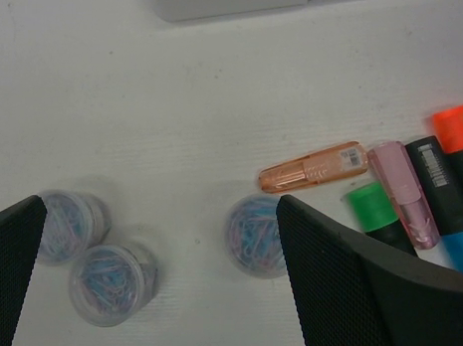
longest extent of the orange highlighter: 3.4 inches
the orange highlighter width estimate: 1.0 inches
